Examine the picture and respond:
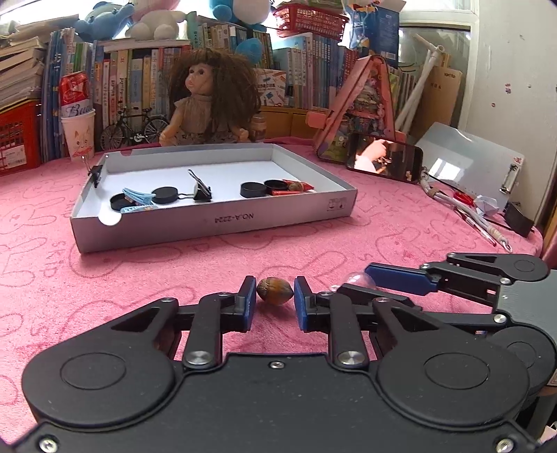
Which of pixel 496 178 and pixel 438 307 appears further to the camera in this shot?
pixel 496 178

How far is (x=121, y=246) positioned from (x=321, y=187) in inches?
10.44

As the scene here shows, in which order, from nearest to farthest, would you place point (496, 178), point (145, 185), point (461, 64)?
1. point (145, 185)
2. point (496, 178)
3. point (461, 64)

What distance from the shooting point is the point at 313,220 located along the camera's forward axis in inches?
11.24

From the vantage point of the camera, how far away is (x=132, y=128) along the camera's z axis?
1.626 feet

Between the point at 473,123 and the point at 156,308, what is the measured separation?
0.853 m

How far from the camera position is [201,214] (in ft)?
0.715

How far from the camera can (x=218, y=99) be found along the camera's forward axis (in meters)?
0.454

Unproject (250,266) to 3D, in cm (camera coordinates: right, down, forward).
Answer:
(-2.2, 3.7, 20.7)

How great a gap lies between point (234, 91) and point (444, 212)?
44.1cm

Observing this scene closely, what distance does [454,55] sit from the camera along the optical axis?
57.1cm

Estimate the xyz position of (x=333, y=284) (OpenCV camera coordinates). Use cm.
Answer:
(4.5, 5.1, 20.1)

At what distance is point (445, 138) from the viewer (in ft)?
2.038

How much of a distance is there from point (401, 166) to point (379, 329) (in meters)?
0.486

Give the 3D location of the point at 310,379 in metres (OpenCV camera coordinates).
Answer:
(0.008, 0.038, 0.052)

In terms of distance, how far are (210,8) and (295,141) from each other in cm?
43.8

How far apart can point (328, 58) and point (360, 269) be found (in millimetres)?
682

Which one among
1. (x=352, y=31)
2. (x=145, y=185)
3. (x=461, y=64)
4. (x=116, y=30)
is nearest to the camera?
(x=145, y=185)

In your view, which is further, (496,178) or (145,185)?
(496,178)

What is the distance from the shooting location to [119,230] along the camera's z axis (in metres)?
0.188

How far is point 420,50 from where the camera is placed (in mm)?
712

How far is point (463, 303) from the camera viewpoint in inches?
7.27

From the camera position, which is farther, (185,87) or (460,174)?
(460,174)
